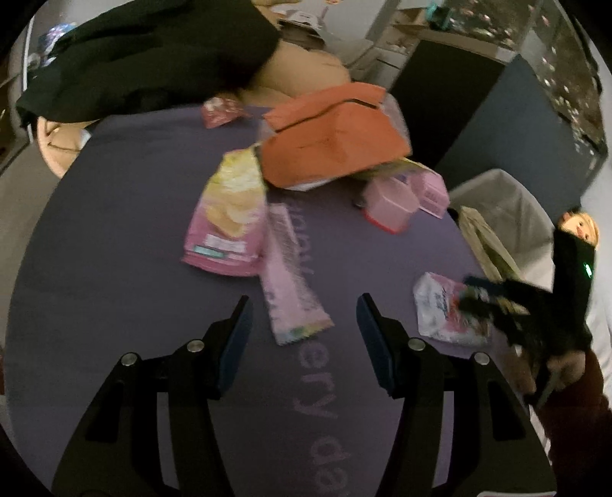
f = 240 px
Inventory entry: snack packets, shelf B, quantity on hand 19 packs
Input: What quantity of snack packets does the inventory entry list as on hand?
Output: The entry lists 19 packs on hand.
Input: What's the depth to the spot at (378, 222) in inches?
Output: ~9.5 inches
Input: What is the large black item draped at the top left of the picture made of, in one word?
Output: Fabric
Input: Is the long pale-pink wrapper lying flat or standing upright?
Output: The long pale-pink wrapper is lying flat.
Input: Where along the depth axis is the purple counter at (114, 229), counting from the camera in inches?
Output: ~5.7 inches
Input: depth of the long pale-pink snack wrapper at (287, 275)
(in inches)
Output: ~6.2 inches
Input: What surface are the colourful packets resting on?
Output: A dark purplish tabletop
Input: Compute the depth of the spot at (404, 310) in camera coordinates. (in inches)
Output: ~7.3 inches
